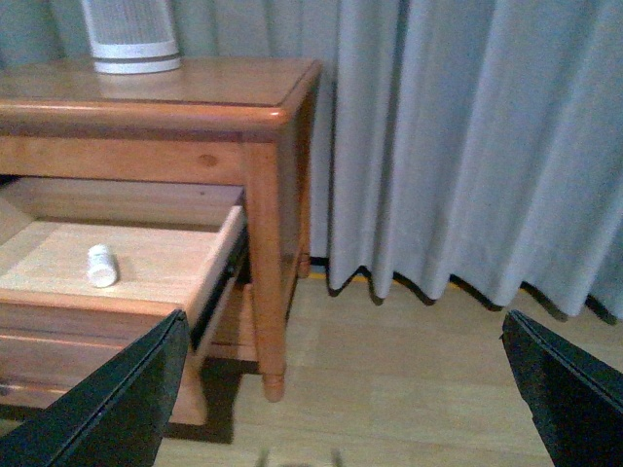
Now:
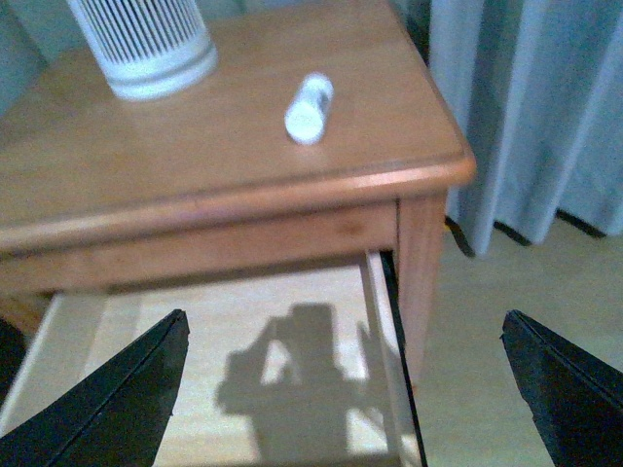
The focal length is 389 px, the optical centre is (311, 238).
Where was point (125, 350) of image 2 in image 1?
on the gripper
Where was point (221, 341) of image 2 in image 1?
[196, 265]
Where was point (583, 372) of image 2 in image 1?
on the gripper
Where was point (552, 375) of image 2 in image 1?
on the gripper
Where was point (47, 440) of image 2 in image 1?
on the gripper
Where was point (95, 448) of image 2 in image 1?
on the gripper
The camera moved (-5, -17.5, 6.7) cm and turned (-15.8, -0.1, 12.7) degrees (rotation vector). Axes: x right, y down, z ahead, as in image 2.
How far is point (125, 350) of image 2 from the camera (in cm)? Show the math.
Same point in image 1: it moves with the camera, so can't triangulate
Depth by eye ≈ 8.2 cm
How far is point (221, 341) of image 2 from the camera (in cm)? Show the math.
Same point in image 1: (196, 265)
Lens distortion: small
Corrected for the turn = (196, 265) rotated by (15.8, 0.1, -12.7) degrees = (192, 183)
Shift in y = 183 − 341 = -158 px
Pixels from centre = 183 − 238 = -55 px
Depth = (focal length × move down − pixels from centre × move ahead) ÷ shift = (389 × (-17.5) − (-55) × 6.7) ÷ (-158) = (-6807.5 − (-368.5)) ÷ (-158) = -6439 ÷ (-158) = 40.8 cm
